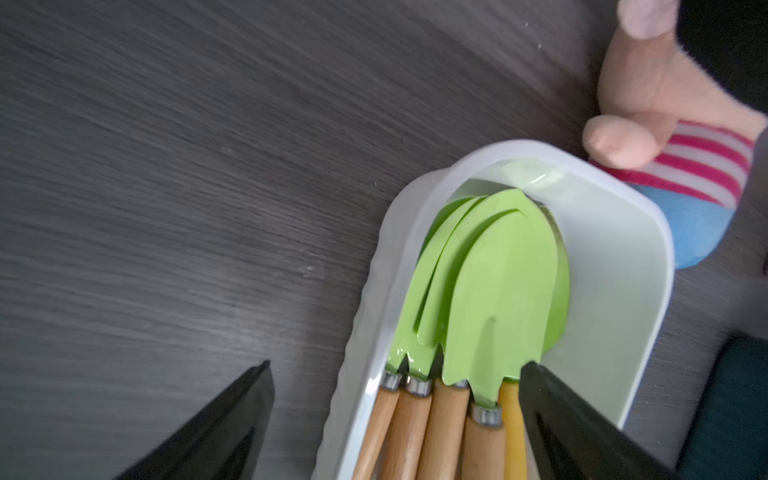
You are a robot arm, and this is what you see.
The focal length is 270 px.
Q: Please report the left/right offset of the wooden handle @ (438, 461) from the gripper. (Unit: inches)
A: 1.0 in right, approximately.
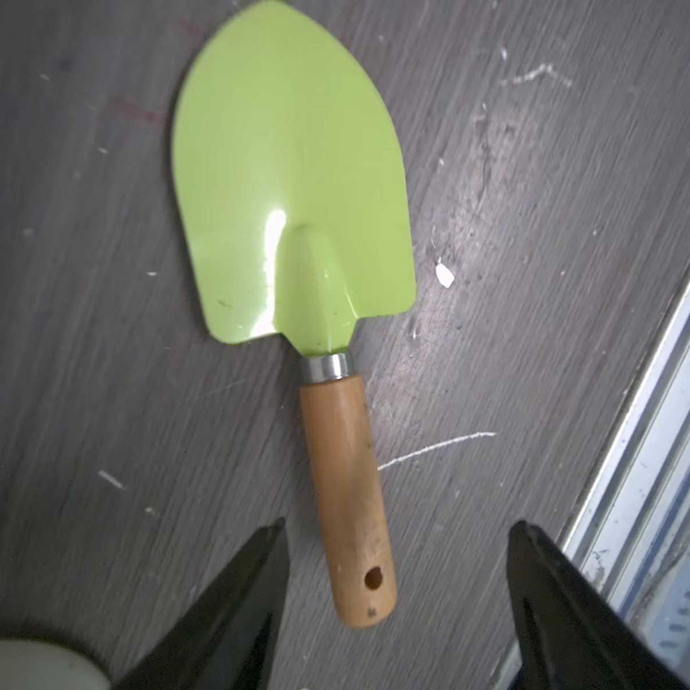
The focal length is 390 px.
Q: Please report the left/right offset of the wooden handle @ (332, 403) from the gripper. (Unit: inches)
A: 0.7 in left, approximately.
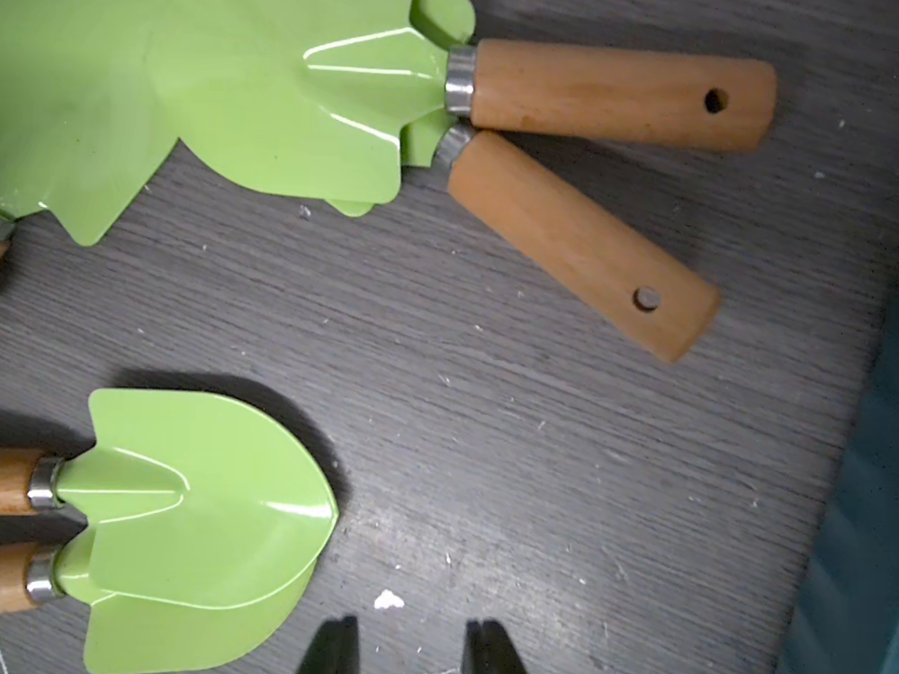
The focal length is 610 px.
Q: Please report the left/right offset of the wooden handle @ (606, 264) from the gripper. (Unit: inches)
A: 1.8 in right, approximately.
